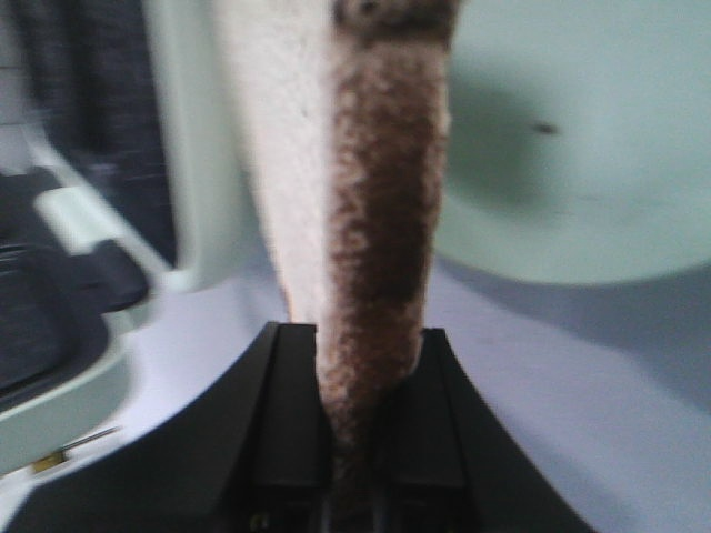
direct distance the surface at (336, 185)–the surface at (578, 338) (centimetres):
11.8
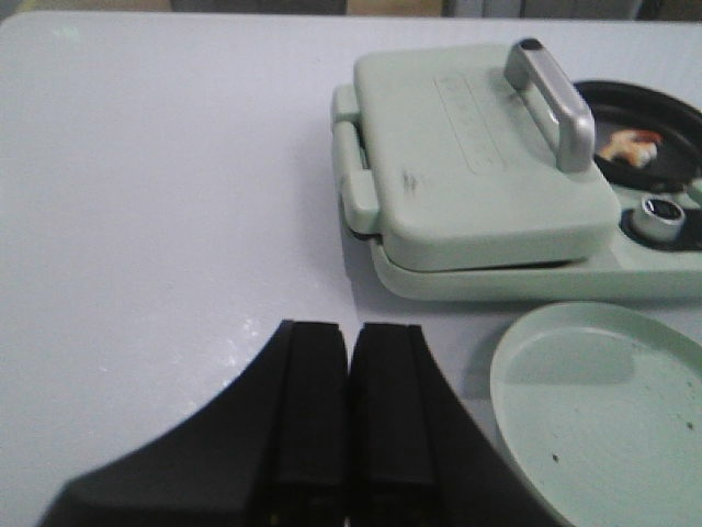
direct distance the surface at (346, 102)–the surface at (272, 457) (centimetres):
43.8
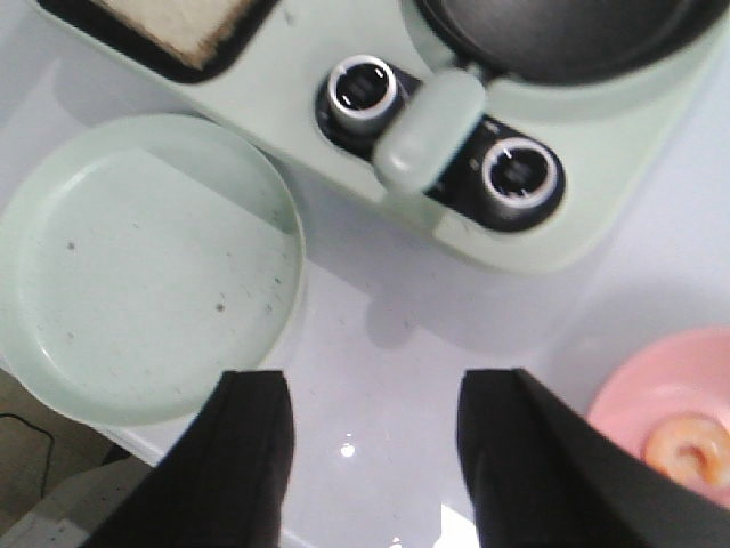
direct distance the surface at (83, 127)–the surface at (329, 284) (centimetres):
18.1
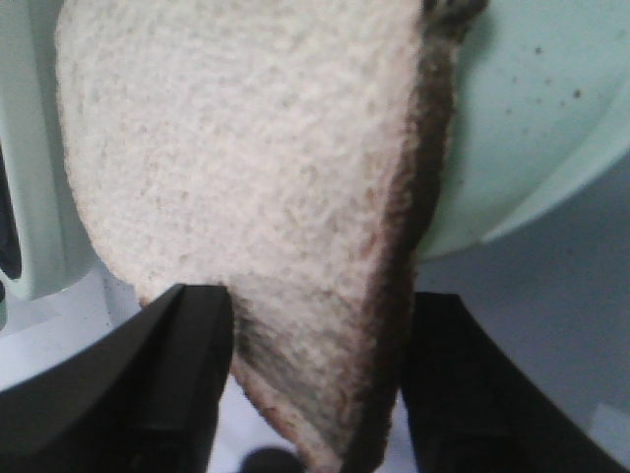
direct distance the surface at (114, 112)–the surface at (339, 368) (centimetres):
10.3
